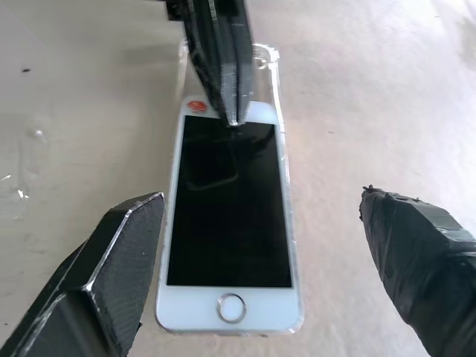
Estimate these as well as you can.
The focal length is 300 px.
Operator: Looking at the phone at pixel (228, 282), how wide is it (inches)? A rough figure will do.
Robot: 2
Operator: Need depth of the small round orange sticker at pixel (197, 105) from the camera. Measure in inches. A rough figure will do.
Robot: 6
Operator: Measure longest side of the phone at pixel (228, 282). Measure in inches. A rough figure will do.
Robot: 4
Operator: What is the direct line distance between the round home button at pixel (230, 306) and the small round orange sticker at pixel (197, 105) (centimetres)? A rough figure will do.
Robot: 10
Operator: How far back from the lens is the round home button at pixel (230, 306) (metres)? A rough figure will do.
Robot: 0.11
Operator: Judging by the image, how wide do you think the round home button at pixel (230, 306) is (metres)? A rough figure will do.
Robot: 0.01
